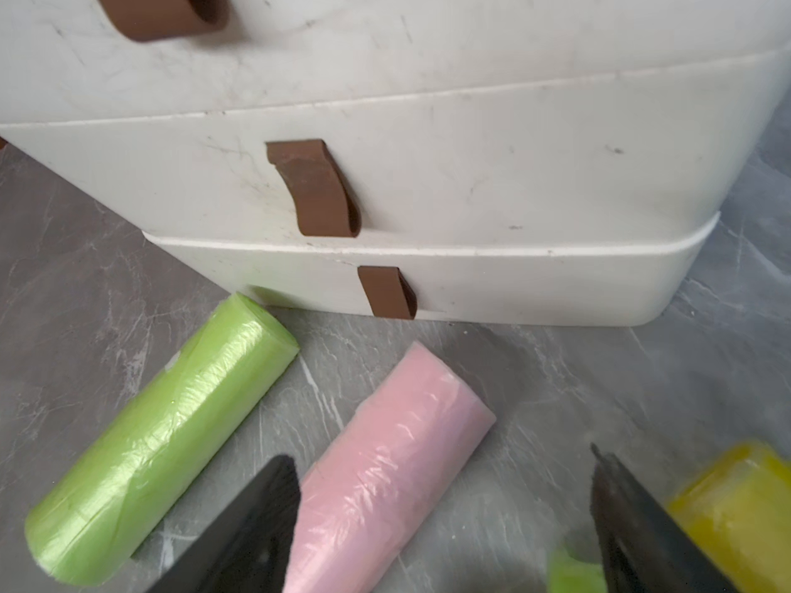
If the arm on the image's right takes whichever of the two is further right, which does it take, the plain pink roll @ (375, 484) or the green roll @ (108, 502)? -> The plain pink roll.
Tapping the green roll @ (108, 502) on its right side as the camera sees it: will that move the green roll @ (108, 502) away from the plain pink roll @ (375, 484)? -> Yes.
